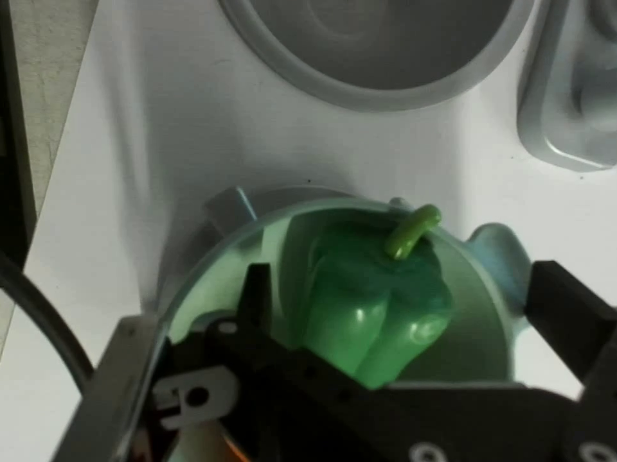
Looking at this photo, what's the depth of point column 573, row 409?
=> 0.078 m
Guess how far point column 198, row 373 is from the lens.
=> 0.111 m
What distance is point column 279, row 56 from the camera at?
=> 0.209 m
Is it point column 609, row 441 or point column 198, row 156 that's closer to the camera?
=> point column 609, row 441
